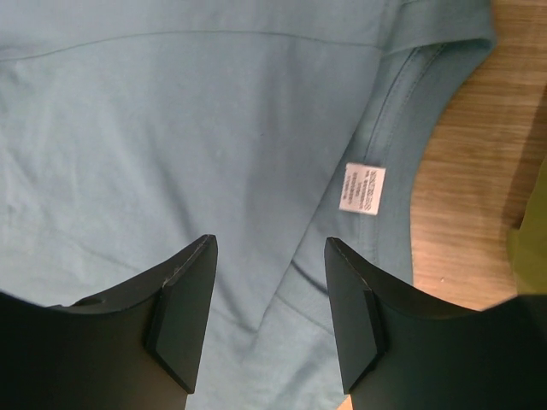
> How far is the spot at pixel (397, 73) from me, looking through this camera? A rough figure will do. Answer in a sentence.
The spot at pixel (397, 73) appears at a camera distance of 0.17 metres.
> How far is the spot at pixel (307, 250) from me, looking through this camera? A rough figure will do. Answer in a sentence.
The spot at pixel (307, 250) appears at a camera distance of 0.20 metres.
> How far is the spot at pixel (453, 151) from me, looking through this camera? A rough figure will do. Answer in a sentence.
The spot at pixel (453, 151) appears at a camera distance of 0.17 metres.
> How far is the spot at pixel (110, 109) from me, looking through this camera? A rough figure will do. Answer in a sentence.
The spot at pixel (110, 109) appears at a camera distance of 0.20 metres.
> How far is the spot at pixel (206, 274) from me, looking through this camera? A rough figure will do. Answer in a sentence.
The spot at pixel (206, 274) appears at a camera distance of 0.13 metres.
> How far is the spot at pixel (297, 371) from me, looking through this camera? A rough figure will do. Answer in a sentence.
The spot at pixel (297, 371) appears at a camera distance of 0.23 metres.
